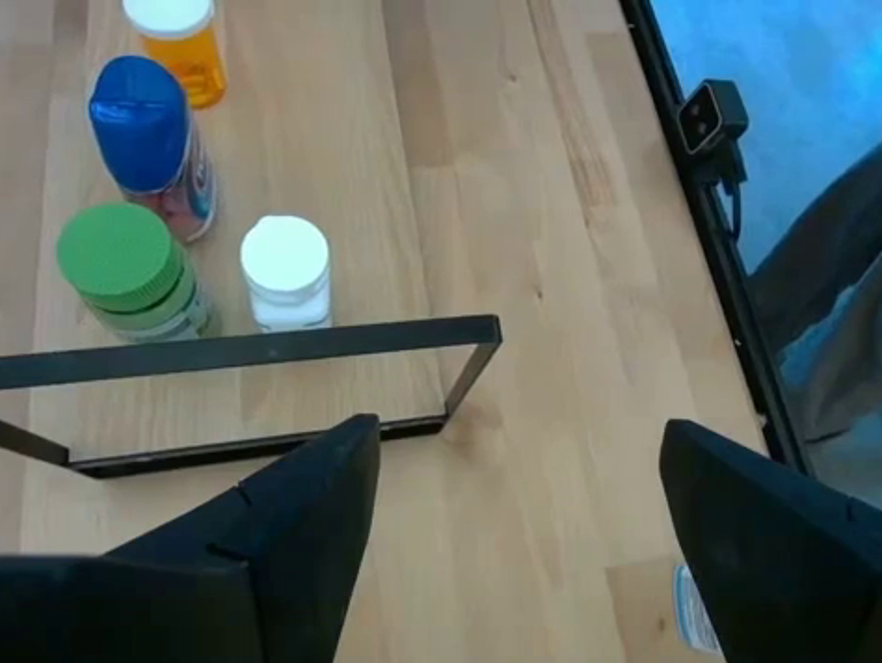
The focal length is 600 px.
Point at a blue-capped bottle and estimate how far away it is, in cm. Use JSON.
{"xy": [142, 121], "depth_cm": 27.7}
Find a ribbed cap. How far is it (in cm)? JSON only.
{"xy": [121, 259], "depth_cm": 24.9}
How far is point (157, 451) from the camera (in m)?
0.32
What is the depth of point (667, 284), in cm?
46.7
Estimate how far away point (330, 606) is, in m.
0.08
